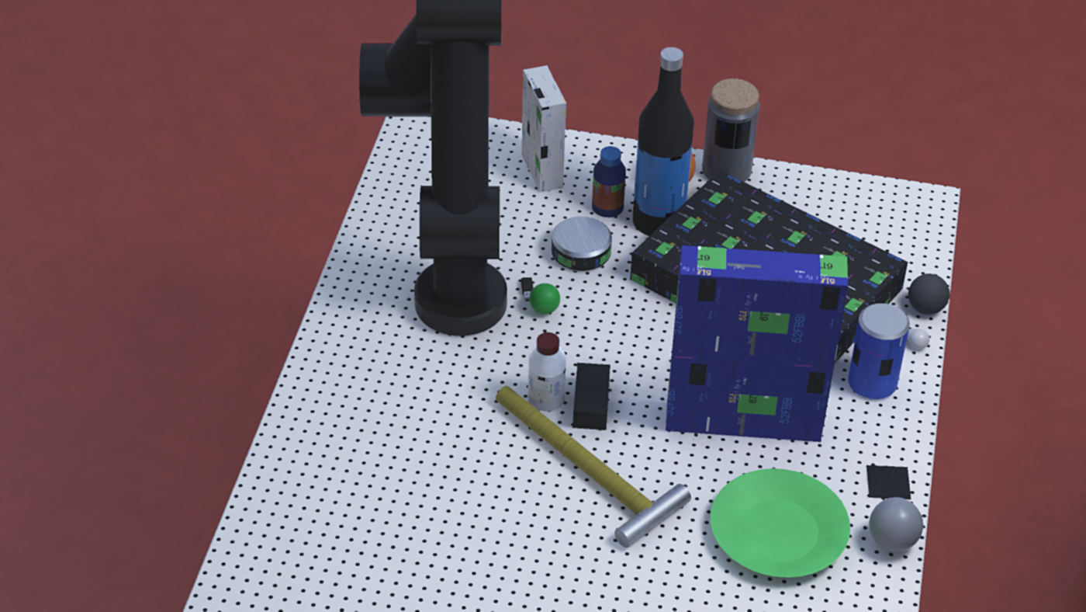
Could you work out the distance between the ball at (x=896, y=524) and pixel (x=742, y=175)? Report lengths in m.
=> 0.70 metres.
Give me the depth of the bottle at (x=609, y=183). Report lengths in m.
=> 2.98 metres.
Let me check the distance from the bottle at (x=609, y=183) to the block at (x=591, y=396). Report lengths in m.
=> 0.38 metres.
How far is the ball at (x=896, y=524) from where the picture was taken? Report lengths in m.
=> 2.55 metres.
